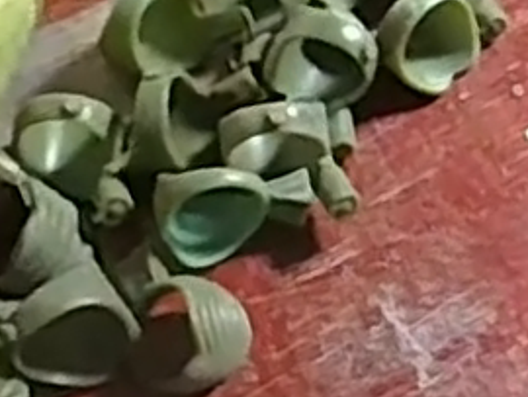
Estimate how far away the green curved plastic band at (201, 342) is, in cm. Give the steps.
Edge pixels: (194, 275), (194, 395)
Real span ≈ 2.4 cm
Span in the image = 395 − 275 = 120 px
Focal length ≈ 1190 px
Depth = focal length × real span / span in the image = 1190 × 2.4 / 120 = 23.8 cm
